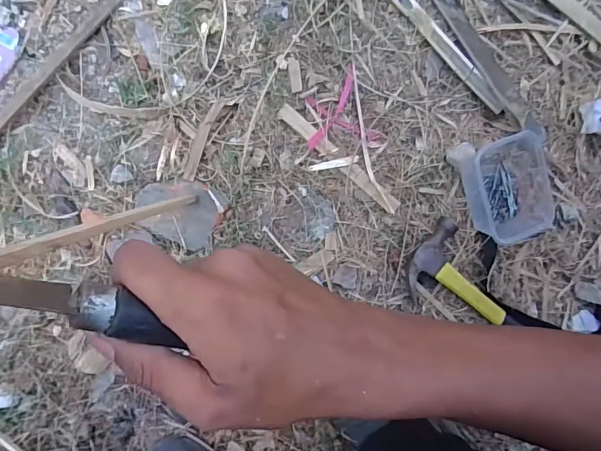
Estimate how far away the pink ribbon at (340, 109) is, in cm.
51.2
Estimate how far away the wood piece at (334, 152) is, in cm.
51.4
